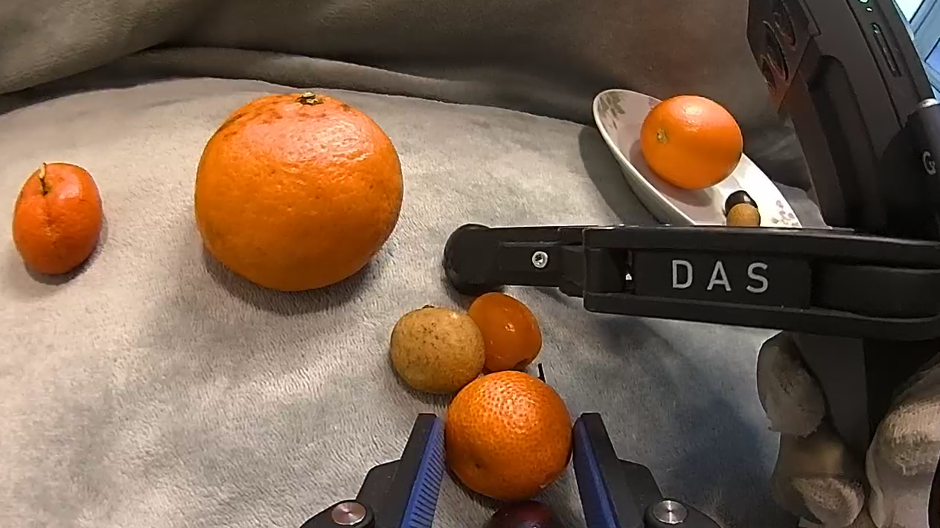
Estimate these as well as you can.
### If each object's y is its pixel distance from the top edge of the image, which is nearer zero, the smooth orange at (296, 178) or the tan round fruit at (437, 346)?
The smooth orange

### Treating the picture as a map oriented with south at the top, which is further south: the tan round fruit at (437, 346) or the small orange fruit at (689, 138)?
The small orange fruit

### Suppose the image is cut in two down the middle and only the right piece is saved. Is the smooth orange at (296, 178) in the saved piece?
No

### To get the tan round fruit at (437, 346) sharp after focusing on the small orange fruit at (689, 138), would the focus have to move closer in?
Yes

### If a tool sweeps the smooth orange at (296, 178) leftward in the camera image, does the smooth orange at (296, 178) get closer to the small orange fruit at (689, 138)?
No

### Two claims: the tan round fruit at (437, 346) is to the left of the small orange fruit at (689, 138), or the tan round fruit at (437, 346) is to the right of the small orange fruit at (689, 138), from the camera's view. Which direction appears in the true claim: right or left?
Left

